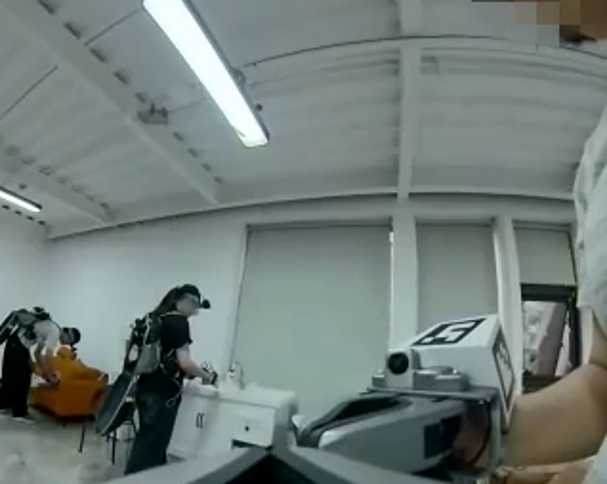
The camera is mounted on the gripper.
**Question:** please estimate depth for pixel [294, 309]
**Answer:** 280 cm

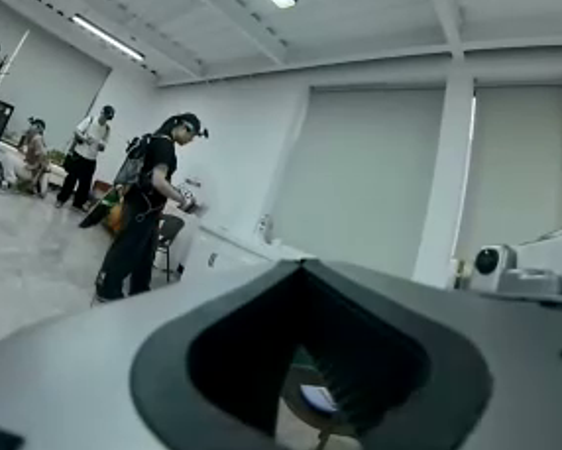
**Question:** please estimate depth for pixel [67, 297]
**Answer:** 198 cm

